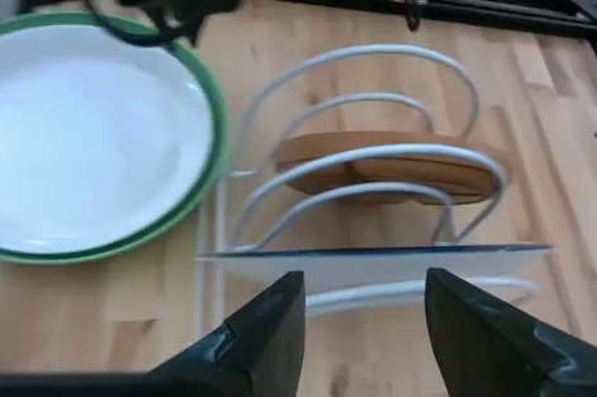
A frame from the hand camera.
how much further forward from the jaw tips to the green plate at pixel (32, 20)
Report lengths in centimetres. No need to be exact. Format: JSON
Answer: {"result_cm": 31}
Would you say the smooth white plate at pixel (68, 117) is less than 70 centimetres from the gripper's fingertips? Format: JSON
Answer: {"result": true}
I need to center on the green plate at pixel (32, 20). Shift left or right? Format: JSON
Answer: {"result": "left"}
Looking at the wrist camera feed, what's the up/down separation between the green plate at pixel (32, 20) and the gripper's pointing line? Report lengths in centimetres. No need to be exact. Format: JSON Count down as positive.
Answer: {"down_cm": -10}
